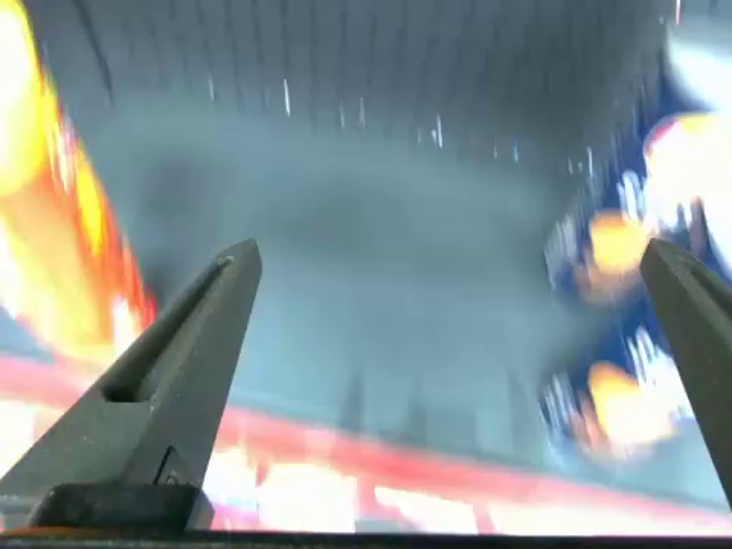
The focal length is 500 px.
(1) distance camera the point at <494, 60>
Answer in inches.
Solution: 16.5
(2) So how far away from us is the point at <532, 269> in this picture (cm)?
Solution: 42.9
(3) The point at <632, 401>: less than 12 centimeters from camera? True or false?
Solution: False
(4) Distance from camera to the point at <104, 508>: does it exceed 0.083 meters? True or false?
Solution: False
